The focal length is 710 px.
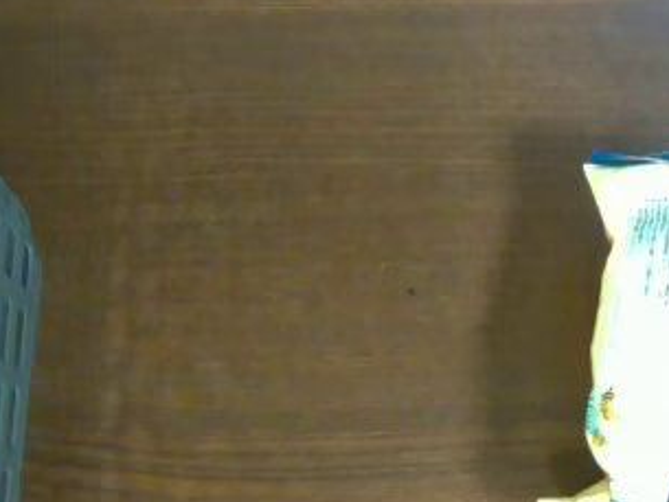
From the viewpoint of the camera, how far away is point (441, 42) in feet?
1.399

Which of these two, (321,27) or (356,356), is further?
(321,27)

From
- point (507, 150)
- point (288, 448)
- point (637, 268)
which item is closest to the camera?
point (637, 268)

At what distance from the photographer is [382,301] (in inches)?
15.09

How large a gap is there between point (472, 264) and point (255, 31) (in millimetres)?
190

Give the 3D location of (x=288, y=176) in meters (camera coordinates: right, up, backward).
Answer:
(-0.026, 0.042, -0.404)

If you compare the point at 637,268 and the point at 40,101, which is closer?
the point at 637,268

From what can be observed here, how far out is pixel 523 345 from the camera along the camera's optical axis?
0.376 meters

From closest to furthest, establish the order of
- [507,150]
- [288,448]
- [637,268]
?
[637,268]
[288,448]
[507,150]

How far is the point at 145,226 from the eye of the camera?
1.304ft

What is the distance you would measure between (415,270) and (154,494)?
179mm

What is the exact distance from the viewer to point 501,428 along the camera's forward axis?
14.32 inches

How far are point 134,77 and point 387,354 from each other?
221 millimetres

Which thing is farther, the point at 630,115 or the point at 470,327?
the point at 630,115

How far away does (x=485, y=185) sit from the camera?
1.316 feet

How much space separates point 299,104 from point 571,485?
25.3 centimetres

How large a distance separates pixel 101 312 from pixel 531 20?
0.301 meters

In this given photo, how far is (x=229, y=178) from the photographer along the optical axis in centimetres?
40.5

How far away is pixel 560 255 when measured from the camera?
1.275ft

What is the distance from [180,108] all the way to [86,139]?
0.189 ft

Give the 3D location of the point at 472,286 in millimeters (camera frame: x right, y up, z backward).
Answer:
(74, -19, -385)

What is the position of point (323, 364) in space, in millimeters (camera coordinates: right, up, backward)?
(-6, -60, -374)

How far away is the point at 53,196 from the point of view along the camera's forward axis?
0.404 metres
